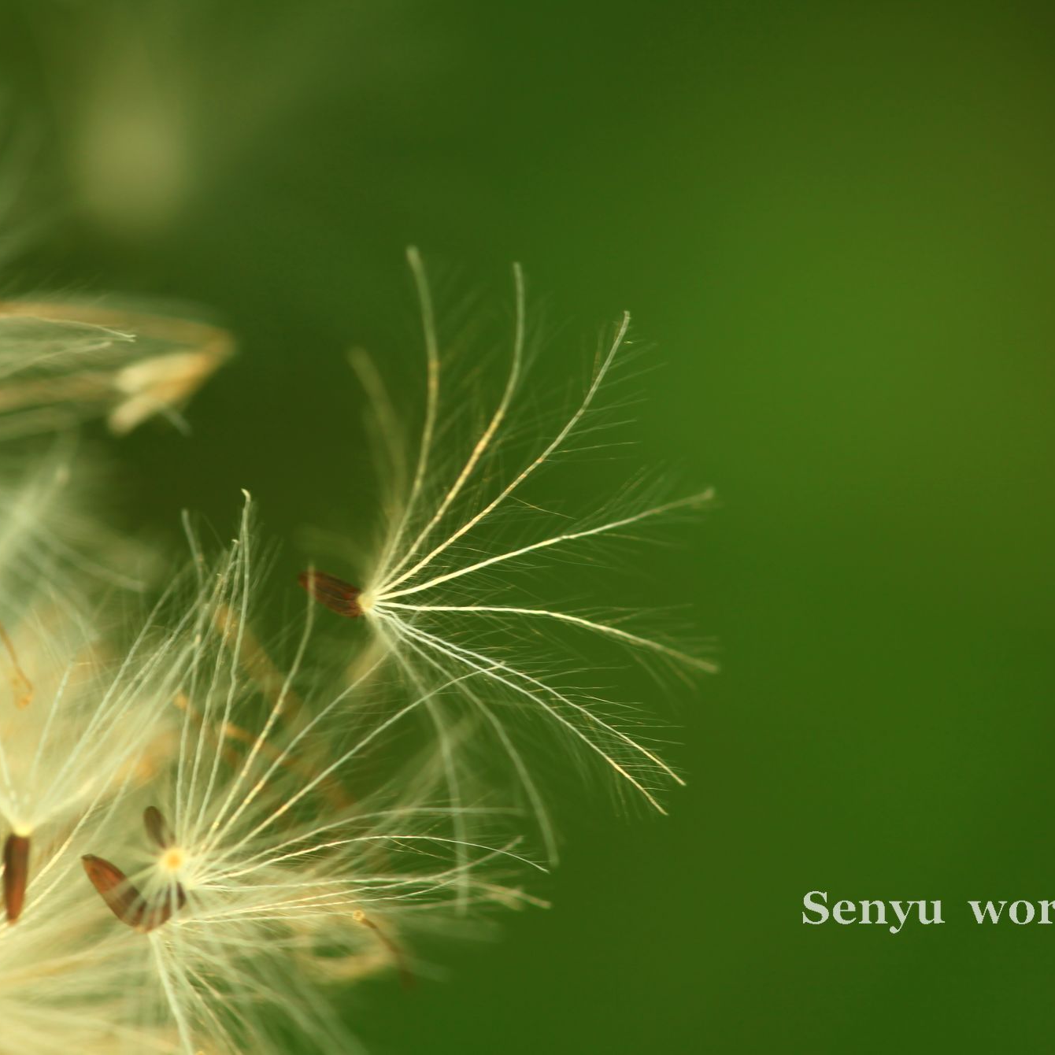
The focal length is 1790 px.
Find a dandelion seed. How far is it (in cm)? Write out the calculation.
Pixel: (488, 550)
Edge pixels: (412, 252), (548, 827)
Apparent size = sqrt((548 - 412)^2 + (827 - 252)^2) = 591 px
Actual size: about 2.4 cm
Distance = focal length * actual size / apparent size = 1790 * 2.4 / 591 = 7.3 cm
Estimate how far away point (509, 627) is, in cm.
7.3
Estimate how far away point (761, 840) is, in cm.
9.7
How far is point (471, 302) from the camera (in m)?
0.097
